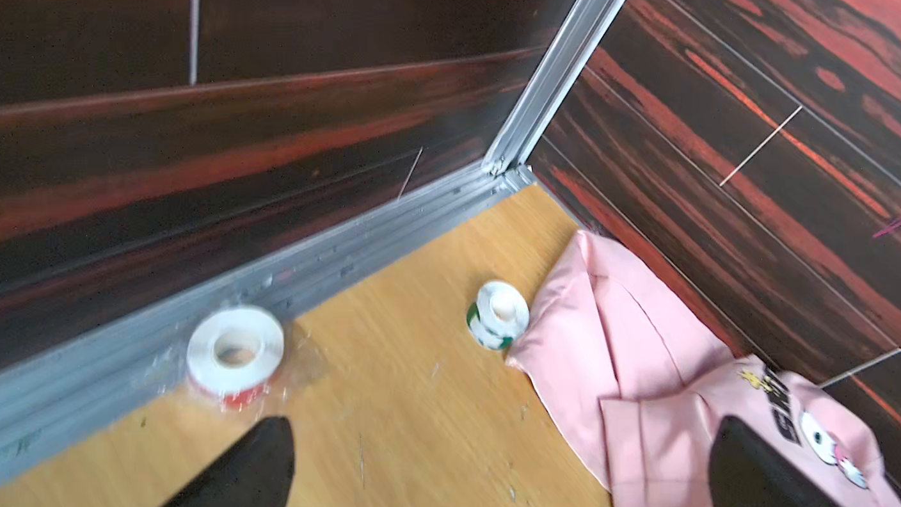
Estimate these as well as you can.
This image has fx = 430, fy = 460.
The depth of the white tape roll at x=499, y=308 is 40cm.
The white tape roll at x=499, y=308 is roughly 6cm across.
